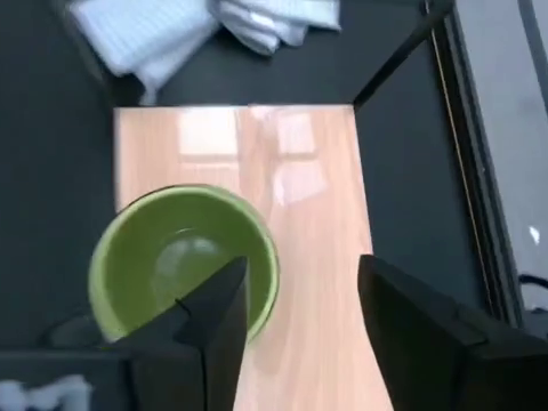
Of the dark green mug at column 184, row 263 and the light-wood shelf at column 299, row 217, the shallower in depth is the dark green mug.
The crumpled white cloth at column 186, row 27 lies at roughly 33.7 cm from the camera.
The image puts the spot at column 440, row 170 at a depth of 38.0 cm.
